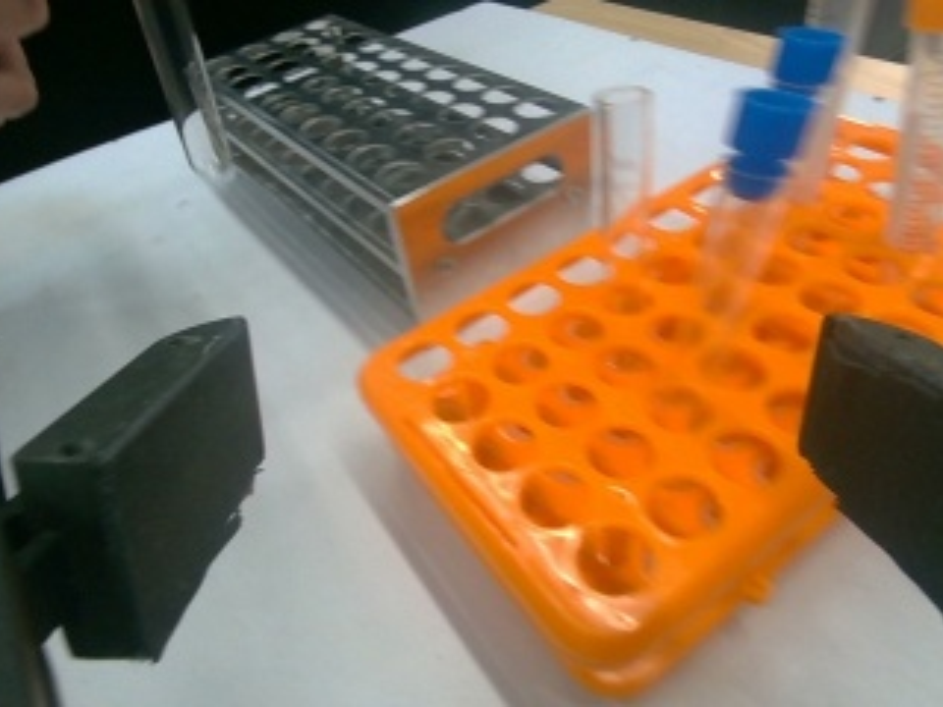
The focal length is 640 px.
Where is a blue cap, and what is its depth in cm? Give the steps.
Pixel: (808, 51)
Edge pixels: (775, 53), (836, 65)
Apparent size = √((836 − 775)² + (65 − 53)²) = 62 px
Physical size ≈ 1.5 cm
Depth = focal length × physical size ÷ apparent size = 640 × 1.5 ÷ 62 = 15.5 cm
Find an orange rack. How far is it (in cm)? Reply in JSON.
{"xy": [596, 440], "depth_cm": 17.7}
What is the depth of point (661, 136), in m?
0.392
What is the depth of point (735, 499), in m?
0.157
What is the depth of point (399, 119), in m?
0.284
